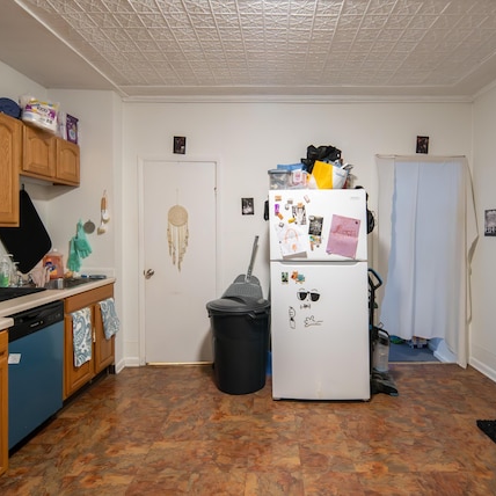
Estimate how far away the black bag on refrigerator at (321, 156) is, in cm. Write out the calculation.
Opposite edges: (301, 163), (341, 150)
Actual size ≈ 37.4 cm
Size in the image = √((341 - 301)² + (163 - 150)²) = 42 px
Focal length ≈ 360 px
Depth = focal length × actual size / size in the image = 360 × 37.4 / 42 = 320.6 cm
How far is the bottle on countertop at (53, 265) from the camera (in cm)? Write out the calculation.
Opposite edges: (53, 248), (53, 279)
Actual size ≈ 26.3 cm
Size in the image = 279 - 248 = 31 px
Depth = focal length × actual size / size in the image = 360 × 26.3 / 31 = 305.4 cm
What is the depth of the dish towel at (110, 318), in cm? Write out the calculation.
Opposite edges: (106, 298), (113, 336)
Actual size ≈ 33.7 cm
Size in the image = √((113 - 106)² + (336 - 298)²) = 39 px
Depth = focal length × actual size / size in the image = 360 × 33.7 / 39 = 311.1 cm
